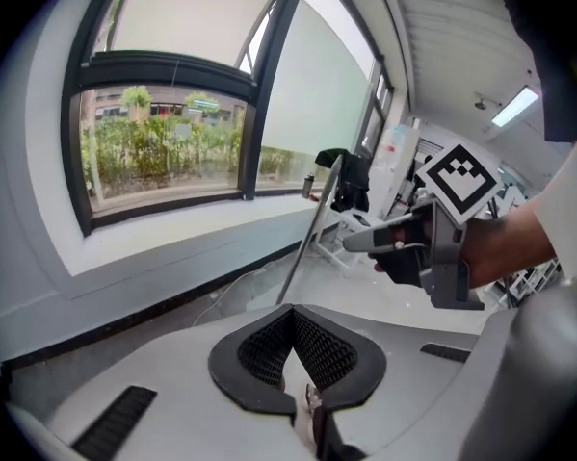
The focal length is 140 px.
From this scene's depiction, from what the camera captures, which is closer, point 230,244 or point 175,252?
point 175,252

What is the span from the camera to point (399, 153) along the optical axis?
1246 millimetres

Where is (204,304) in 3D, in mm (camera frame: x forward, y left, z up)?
(638, 431, -380)

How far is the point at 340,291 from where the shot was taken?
910 mm

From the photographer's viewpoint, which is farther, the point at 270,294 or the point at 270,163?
the point at 270,163

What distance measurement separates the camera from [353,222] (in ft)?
2.997

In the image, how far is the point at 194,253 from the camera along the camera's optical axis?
0.545 metres

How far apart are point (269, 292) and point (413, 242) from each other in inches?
31.80

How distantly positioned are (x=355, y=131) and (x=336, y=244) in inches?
61.17

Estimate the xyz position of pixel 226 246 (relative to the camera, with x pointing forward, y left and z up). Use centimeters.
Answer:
(66.6, 29.6, -7.8)

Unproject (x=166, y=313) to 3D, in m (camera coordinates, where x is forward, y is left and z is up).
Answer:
(0.526, 0.599, -0.402)

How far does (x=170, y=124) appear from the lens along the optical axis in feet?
1.631

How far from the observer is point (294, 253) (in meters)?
1.169

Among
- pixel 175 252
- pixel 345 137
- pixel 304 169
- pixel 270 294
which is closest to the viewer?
pixel 175 252

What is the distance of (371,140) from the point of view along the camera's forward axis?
2.090 meters

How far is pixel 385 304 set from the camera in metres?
0.855

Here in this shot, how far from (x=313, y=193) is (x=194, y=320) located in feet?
4.600

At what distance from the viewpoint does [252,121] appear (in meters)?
0.691

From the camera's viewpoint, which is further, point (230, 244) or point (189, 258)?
point (230, 244)

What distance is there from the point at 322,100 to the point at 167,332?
1.880 m

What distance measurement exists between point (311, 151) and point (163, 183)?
1.206 m

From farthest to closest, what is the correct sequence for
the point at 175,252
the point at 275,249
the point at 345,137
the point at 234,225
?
the point at 345,137 > the point at 275,249 > the point at 234,225 > the point at 175,252

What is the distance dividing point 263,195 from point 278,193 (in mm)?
152
